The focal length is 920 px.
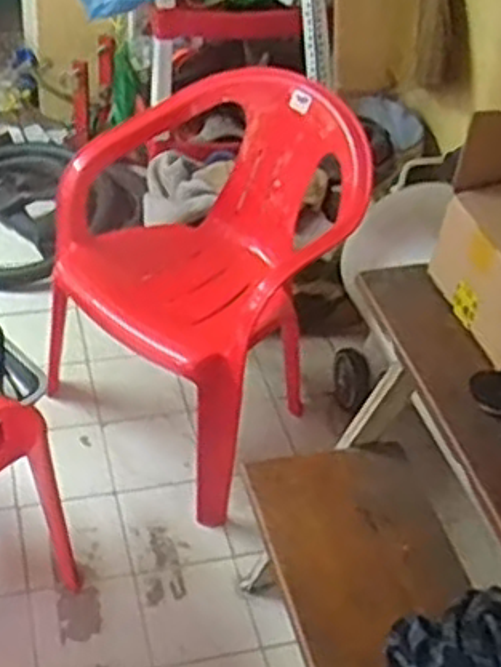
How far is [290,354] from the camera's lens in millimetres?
1866

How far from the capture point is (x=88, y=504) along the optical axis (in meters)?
1.767

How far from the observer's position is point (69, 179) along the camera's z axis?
1710 millimetres

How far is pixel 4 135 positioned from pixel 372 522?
1545 mm

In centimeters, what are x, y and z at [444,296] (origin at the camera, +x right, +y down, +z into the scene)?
(23.9, -4.5, 115.9)

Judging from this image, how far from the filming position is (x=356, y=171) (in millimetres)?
1639

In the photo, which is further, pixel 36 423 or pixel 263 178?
pixel 263 178

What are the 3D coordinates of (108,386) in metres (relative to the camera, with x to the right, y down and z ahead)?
(-0.311, 0.116, 2.002)

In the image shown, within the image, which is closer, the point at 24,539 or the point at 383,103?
the point at 24,539

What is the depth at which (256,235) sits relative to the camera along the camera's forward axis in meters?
1.805

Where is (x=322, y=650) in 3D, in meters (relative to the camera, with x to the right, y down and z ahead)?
(0.095, 0.420, 1.211)

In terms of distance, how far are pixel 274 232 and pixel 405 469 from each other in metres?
0.598

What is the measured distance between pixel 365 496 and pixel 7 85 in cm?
172.3

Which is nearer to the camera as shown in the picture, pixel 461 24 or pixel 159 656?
pixel 159 656

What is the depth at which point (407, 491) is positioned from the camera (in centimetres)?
137.4

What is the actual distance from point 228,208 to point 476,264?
85.2 centimetres

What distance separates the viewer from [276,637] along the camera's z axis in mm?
1596

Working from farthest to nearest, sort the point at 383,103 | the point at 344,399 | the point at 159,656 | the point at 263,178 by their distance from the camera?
the point at 383,103 → the point at 344,399 → the point at 263,178 → the point at 159,656

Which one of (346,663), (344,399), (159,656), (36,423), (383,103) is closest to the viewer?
(346,663)

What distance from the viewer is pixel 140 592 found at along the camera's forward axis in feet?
5.413

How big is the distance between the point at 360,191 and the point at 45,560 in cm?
87.5

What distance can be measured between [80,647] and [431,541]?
0.639 m

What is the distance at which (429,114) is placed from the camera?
7.138 feet
